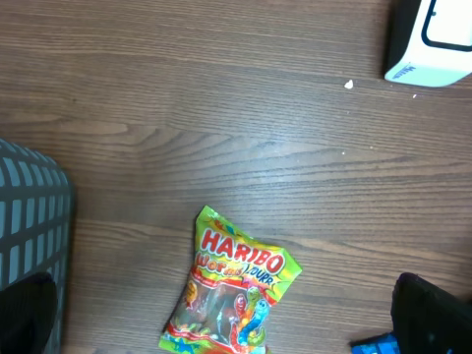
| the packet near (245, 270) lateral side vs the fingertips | right |
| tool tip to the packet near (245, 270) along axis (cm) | 21.8 |
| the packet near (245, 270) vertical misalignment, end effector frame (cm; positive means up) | -19.0 |
